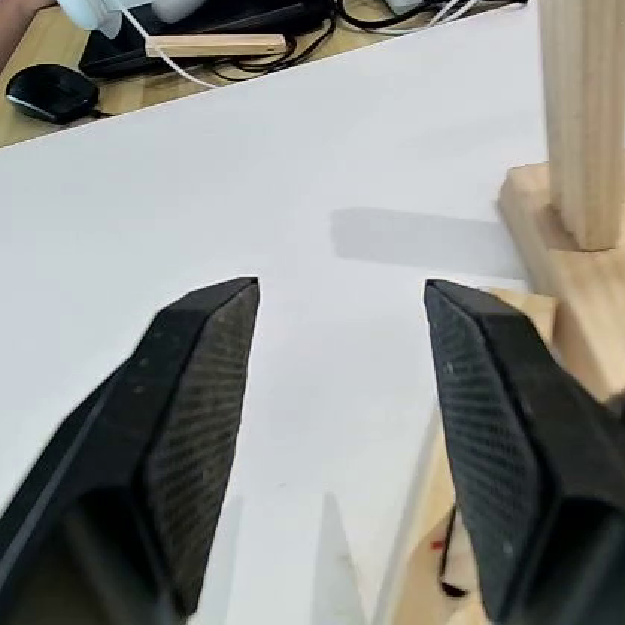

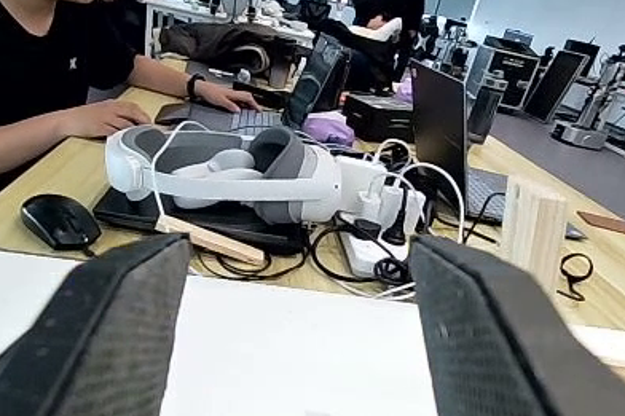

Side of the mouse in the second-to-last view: left.
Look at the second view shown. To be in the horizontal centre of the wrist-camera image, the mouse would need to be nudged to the right.
